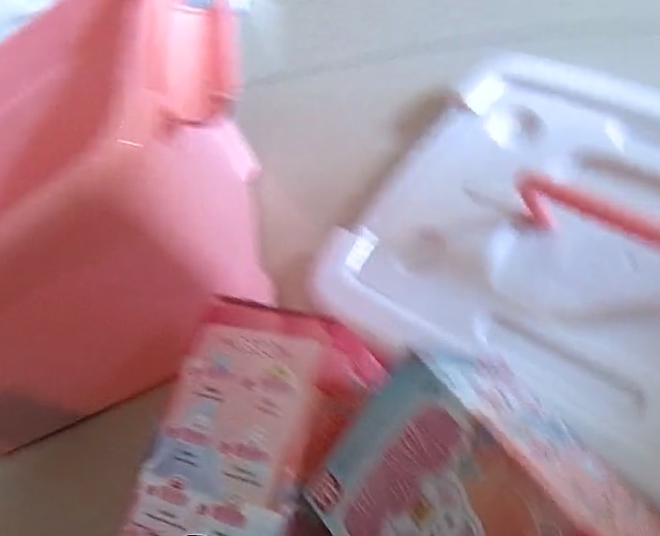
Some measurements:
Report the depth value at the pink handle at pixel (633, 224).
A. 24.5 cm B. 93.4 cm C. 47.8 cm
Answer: A
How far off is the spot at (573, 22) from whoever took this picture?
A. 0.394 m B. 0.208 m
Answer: A
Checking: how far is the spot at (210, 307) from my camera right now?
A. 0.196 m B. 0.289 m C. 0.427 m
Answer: B
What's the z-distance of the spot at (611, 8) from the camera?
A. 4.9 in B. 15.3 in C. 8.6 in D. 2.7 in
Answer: B
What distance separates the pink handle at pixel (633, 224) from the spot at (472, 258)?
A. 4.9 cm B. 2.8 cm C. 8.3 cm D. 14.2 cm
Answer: C
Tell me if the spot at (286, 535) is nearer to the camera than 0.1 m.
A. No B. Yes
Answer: A
